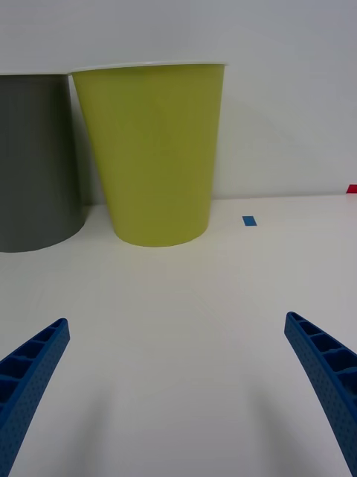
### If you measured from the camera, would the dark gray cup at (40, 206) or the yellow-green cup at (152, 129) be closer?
The yellow-green cup

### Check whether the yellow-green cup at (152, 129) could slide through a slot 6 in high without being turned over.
No

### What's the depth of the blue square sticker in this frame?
19.5 in

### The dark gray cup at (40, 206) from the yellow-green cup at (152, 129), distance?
7.7 in

